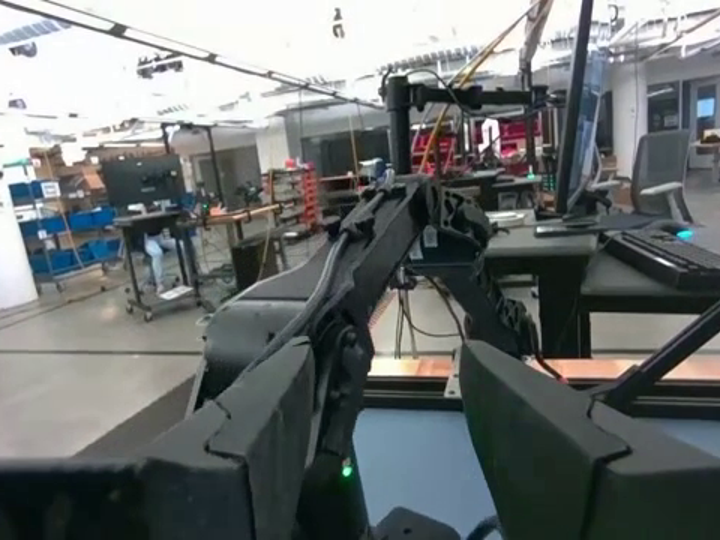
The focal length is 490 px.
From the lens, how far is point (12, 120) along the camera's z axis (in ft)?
17.01

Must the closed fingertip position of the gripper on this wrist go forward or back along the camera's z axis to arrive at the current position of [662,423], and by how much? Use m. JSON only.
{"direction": "forward", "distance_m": 0.556}

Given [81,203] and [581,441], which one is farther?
[81,203]

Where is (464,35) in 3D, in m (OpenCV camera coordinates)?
(1.047, -2.370, 4.940)

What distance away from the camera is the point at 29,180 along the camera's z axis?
17.207 ft

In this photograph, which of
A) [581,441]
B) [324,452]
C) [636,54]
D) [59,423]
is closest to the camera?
[581,441]

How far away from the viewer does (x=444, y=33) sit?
4.94 m

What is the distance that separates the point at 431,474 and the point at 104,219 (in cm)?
566.8

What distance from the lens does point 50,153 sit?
5.31m

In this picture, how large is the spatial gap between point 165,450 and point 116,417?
311.7cm

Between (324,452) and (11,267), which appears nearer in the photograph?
(324,452)

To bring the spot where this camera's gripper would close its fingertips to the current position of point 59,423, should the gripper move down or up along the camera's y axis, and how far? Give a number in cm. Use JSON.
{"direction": "down", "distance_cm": 86.7}

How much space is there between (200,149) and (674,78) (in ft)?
16.21

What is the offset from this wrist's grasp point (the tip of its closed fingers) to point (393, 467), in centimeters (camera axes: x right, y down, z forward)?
(3.7, 23.8, 52.5)

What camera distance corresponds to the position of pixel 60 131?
5.24 meters

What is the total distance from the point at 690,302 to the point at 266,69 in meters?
4.95

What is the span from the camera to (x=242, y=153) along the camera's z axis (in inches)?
210.77

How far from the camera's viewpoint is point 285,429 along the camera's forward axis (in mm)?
75

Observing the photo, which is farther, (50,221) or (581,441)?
(50,221)

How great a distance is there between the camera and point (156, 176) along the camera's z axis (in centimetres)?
468.6

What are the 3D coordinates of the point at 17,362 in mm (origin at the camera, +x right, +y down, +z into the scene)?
(-2758, 742, 3774)

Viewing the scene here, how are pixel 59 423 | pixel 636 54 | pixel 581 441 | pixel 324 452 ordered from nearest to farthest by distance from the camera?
pixel 581 441, pixel 324 452, pixel 59 423, pixel 636 54

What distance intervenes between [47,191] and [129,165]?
1474 mm

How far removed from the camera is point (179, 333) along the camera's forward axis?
13.293 ft

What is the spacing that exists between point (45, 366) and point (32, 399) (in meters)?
0.62

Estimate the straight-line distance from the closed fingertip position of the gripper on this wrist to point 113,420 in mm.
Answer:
3059

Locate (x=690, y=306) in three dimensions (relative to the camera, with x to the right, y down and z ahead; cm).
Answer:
(63.1, 7.1, 94.0)
